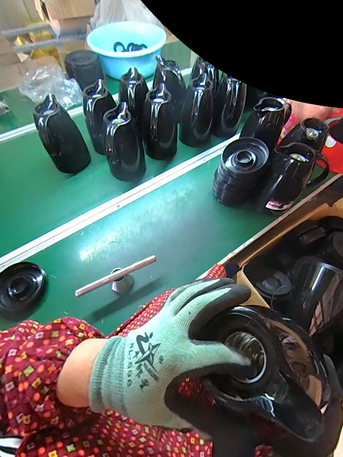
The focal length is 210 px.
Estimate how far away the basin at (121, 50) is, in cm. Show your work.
Edge pixels: (86, 41), (166, 41)
True size ≈ 40.9 cm
Apparent size = 166 − 86 = 80 px
Depth = focal length × true size ÷ apparent size = 210 × 40.9 ÷ 80 = 107.4 cm
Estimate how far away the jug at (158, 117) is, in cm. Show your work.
Edge pixels: (160, 83), (160, 160)
True size ≈ 26.7 cm
Apparent size = 160 − 83 = 77 px
Depth = focal length × true size ÷ apparent size = 210 × 26.7 ÷ 77 = 72.8 cm
